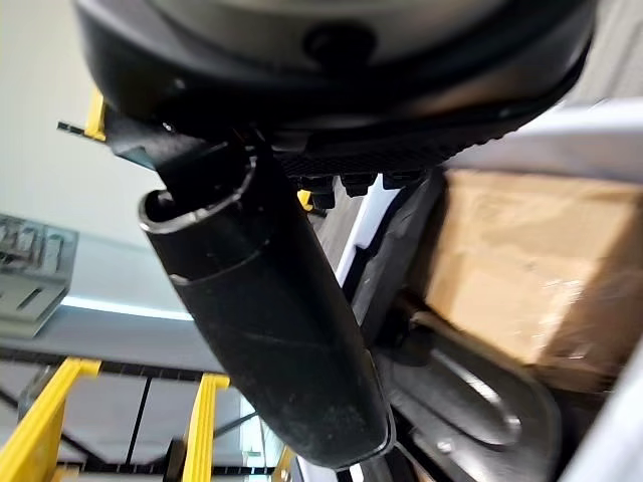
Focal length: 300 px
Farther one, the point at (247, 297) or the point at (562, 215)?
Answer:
the point at (562, 215)
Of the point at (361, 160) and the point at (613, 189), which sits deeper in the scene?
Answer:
the point at (613, 189)
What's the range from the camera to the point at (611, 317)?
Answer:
0.265 metres
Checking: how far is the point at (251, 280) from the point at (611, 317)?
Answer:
0.342 metres
